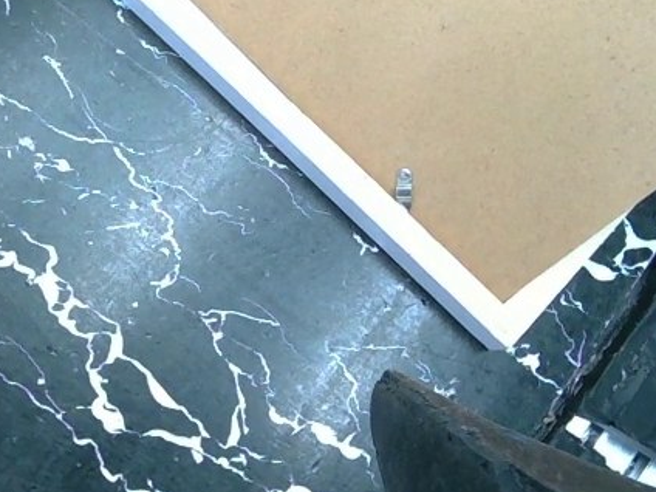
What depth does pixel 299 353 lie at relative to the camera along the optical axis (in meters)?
0.35

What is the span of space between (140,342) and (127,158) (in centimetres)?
9.6

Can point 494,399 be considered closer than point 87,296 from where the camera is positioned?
No

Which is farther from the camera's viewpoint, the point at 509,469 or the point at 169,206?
the point at 169,206

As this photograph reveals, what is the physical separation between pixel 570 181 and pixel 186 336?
0.650 feet

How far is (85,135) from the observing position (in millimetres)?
337

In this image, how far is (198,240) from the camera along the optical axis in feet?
1.13

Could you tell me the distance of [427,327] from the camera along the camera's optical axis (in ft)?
1.21

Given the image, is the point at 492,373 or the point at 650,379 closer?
the point at 492,373

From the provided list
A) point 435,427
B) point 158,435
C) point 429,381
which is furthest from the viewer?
point 429,381

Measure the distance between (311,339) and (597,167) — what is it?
155 mm

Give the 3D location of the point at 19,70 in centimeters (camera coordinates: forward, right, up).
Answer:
(33.4, -16.1, 9.3)

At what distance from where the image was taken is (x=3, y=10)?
0.34 m

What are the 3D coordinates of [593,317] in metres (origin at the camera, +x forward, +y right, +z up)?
(0.392, 0.139, -0.040)

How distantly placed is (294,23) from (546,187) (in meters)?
0.15

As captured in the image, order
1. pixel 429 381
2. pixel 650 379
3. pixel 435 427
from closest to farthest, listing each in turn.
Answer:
pixel 435 427
pixel 429 381
pixel 650 379

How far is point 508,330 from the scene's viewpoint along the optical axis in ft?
1.19

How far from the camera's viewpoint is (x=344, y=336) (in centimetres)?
35.5

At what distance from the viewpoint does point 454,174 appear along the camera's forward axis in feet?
1.16

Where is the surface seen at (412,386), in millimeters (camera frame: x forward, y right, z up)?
(133, 16, -27)

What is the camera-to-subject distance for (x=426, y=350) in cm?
36.5

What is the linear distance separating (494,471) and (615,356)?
330 millimetres
